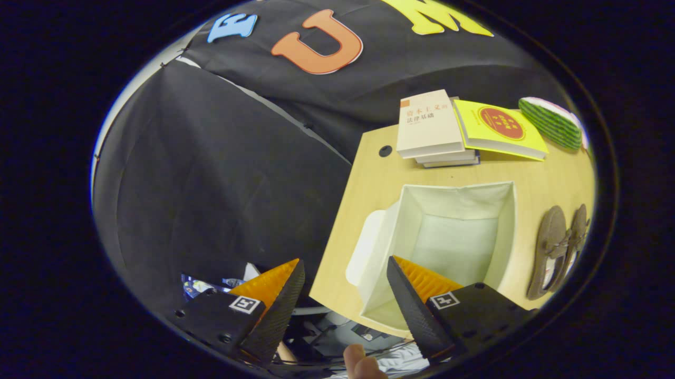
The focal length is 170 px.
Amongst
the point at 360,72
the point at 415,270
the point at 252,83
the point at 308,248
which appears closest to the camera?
the point at 415,270

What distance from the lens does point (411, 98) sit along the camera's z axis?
17.96 inches

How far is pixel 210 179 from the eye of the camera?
643 millimetres

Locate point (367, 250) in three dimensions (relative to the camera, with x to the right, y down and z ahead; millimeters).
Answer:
(76, 208, 486)

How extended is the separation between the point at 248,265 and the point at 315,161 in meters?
0.828

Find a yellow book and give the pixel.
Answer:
(498, 129)

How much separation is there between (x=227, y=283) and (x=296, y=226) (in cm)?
62.9

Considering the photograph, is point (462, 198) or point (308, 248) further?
point (308, 248)

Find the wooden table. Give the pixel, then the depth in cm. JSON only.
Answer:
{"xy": [364, 210], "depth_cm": 55.3}

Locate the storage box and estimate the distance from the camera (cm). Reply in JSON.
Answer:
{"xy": [454, 237], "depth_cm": 30.9}

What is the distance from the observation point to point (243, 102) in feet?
2.135

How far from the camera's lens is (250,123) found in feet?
2.317

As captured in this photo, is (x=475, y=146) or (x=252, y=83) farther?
(x=252, y=83)

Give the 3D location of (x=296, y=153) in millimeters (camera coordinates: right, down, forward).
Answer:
(-249, -234, 870)

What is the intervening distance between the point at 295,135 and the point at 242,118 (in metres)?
0.314

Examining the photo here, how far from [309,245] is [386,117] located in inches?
35.79

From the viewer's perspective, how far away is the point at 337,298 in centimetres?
46.4

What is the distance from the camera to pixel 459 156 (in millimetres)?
328

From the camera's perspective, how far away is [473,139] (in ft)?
0.877

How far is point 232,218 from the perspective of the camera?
0.735 m
